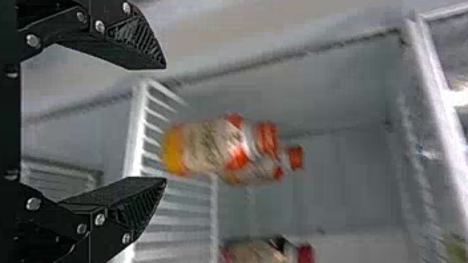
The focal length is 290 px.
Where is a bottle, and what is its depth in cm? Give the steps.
Pixel: (212, 145)
Edge pixels: (162, 153), (277, 134)
Size in pixels = √((277 − 162)² + (153 − 134)²) = 117 px
Physical size ≈ 13.3 cm
Depth = focal length × physical size / size in pixels = 290 × 13.3 / 117 = 33.0 cm
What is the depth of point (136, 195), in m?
0.14
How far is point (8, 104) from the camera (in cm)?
7.7
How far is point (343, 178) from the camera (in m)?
0.54
